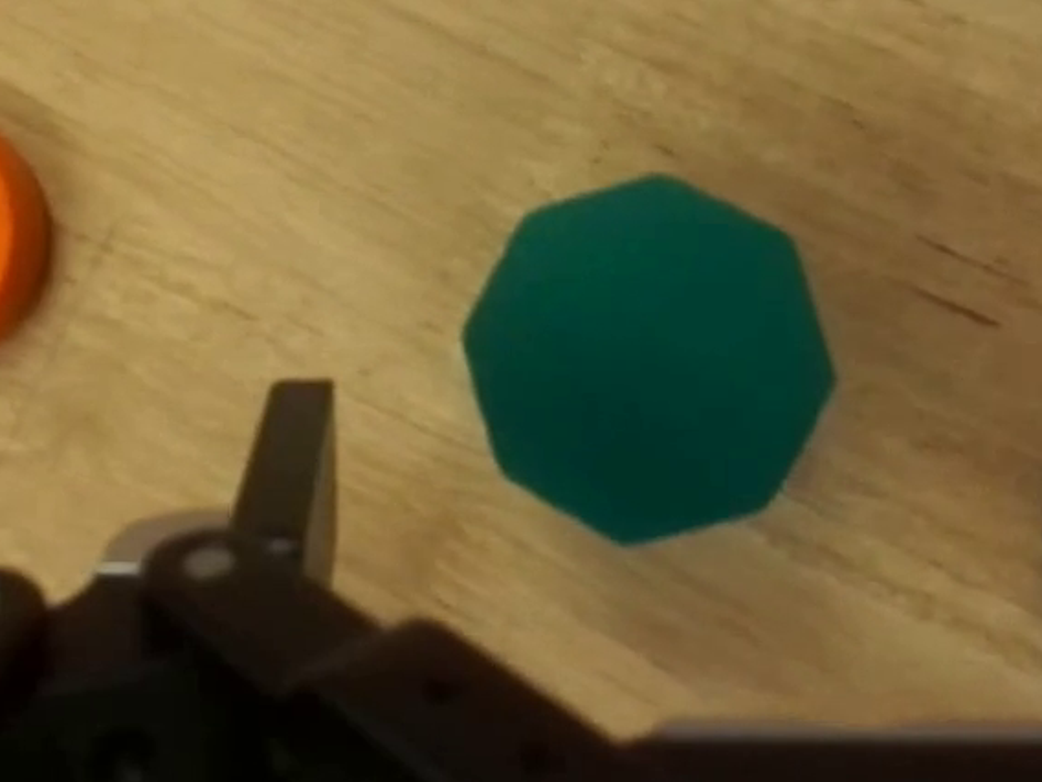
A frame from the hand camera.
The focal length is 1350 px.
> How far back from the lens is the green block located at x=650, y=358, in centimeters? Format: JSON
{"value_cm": 14}
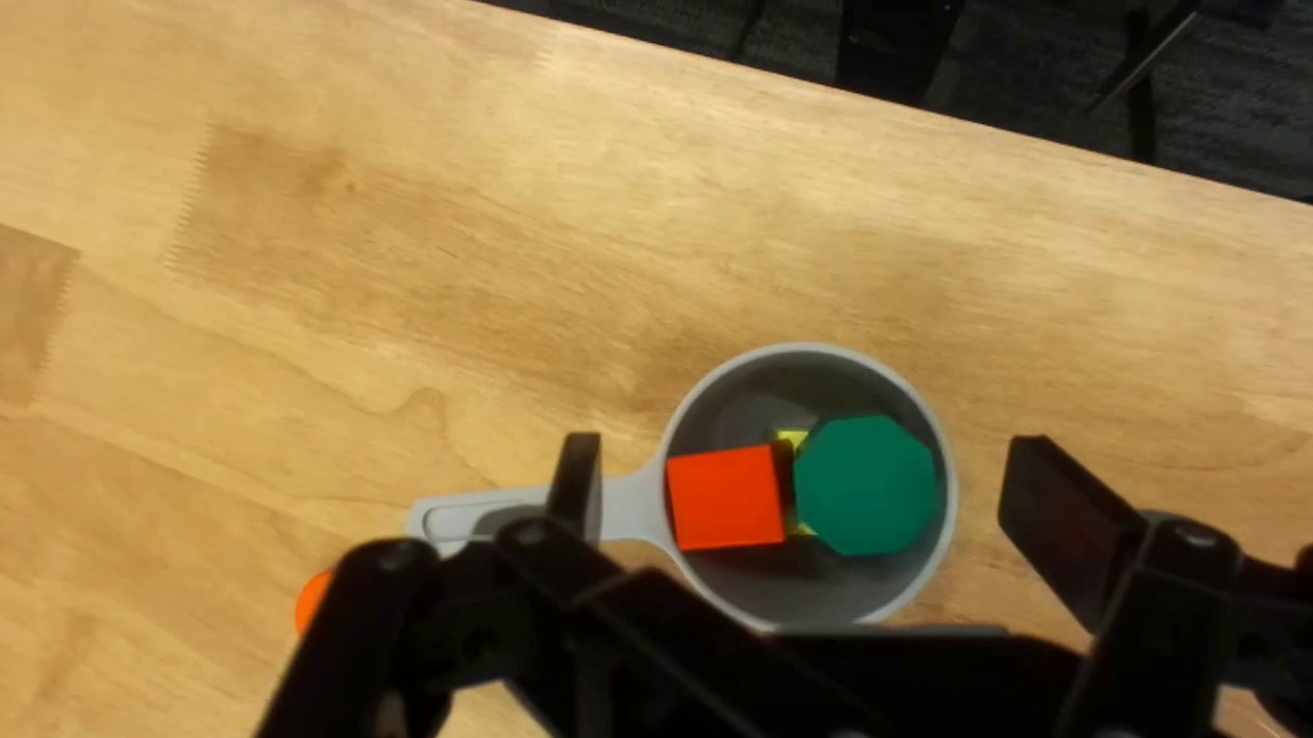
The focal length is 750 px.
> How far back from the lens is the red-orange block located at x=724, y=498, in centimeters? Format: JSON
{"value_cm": 22}
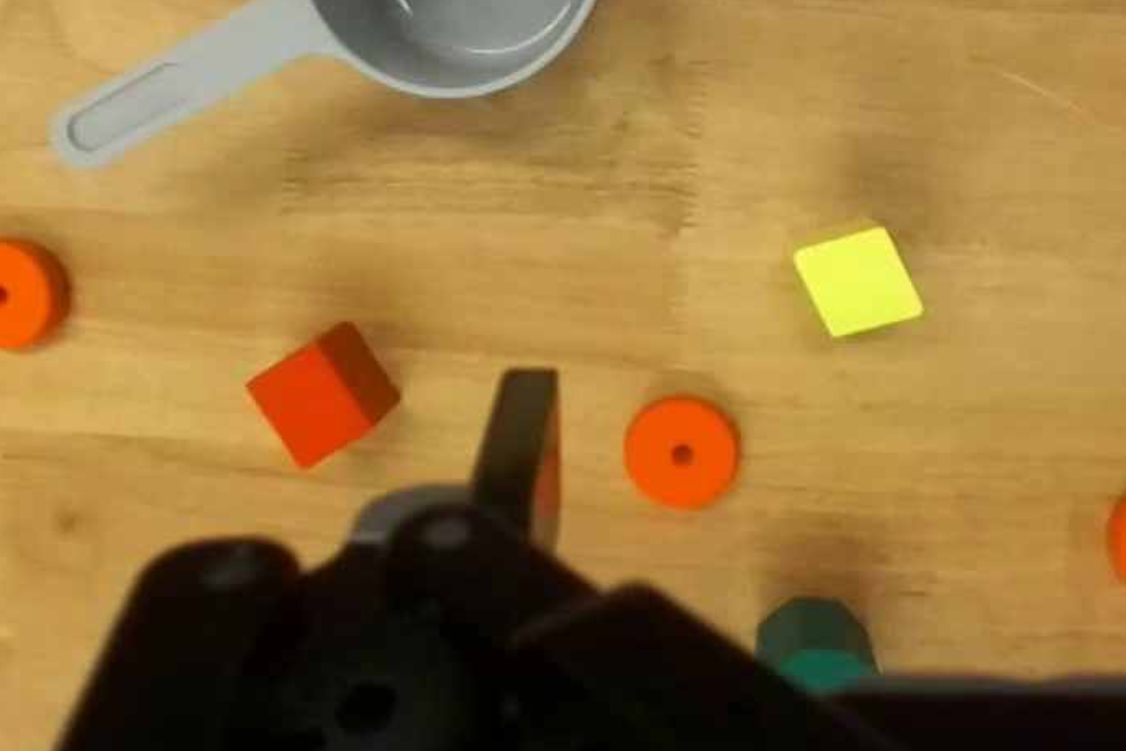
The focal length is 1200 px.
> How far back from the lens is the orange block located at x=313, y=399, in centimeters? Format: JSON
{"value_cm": 37}
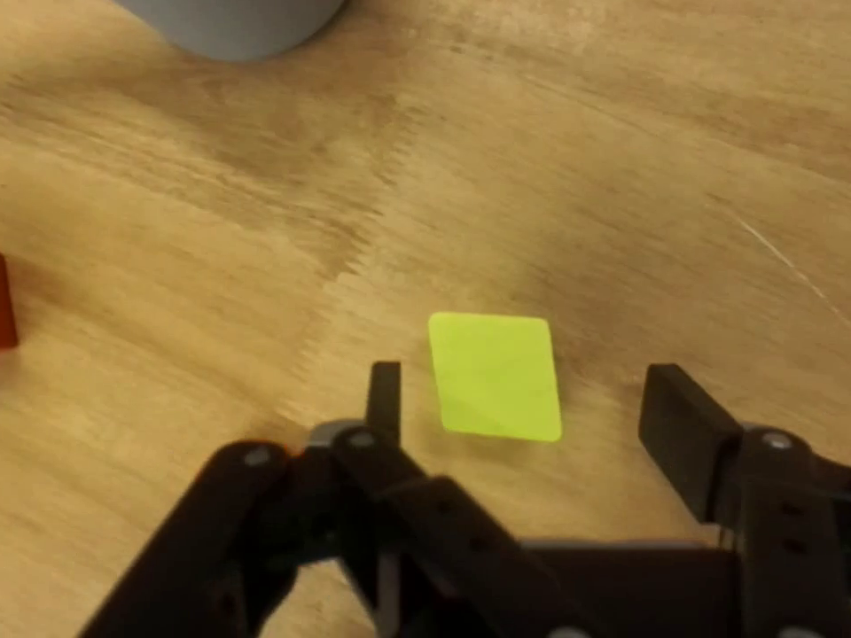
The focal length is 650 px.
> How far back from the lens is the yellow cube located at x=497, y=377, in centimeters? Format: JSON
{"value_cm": 15}
